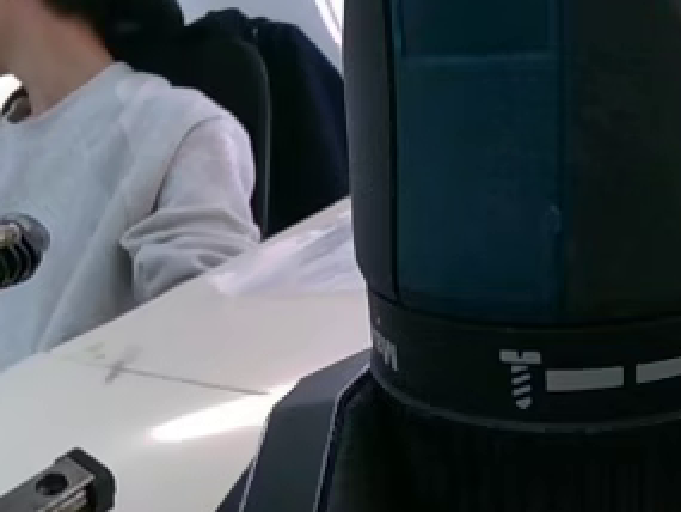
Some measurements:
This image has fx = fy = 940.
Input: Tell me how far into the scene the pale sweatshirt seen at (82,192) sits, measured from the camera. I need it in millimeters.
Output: ~974 millimeters.
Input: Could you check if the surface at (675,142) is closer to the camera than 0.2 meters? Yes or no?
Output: Yes.
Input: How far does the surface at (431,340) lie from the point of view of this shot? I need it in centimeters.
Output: ~7.5 centimeters.
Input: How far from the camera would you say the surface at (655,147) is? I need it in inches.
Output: ~2.6 inches.
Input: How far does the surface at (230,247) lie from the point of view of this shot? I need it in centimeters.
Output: ~88.3 centimeters.
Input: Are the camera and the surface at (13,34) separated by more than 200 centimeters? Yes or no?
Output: No.
